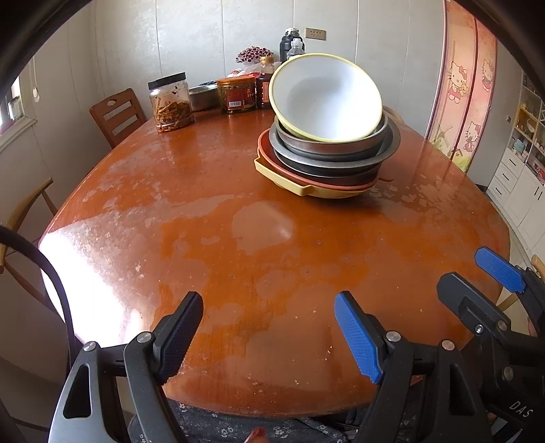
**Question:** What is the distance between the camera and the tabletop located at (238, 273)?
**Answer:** Depth: 0.159 meters.

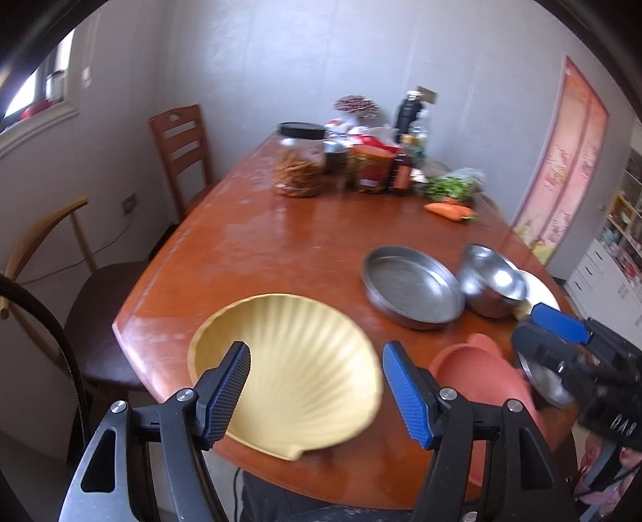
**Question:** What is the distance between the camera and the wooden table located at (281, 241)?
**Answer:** Depth: 0.346 meters.

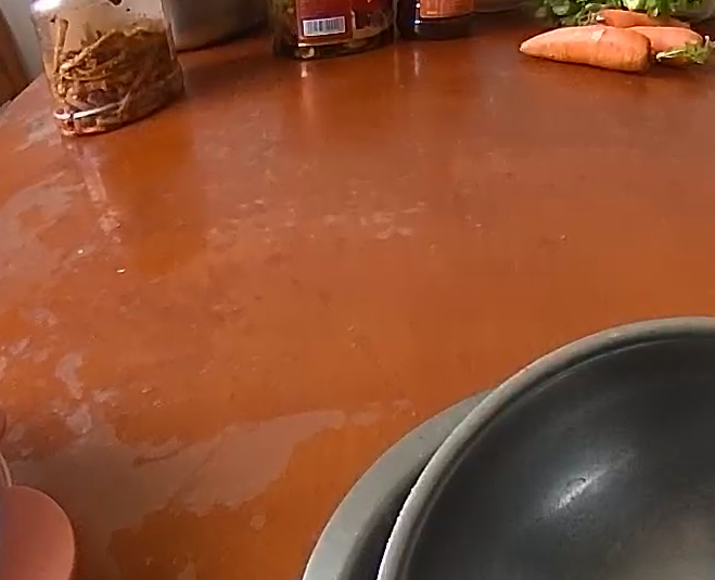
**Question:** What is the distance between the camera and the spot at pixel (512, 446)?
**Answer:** Depth: 0.115 meters.

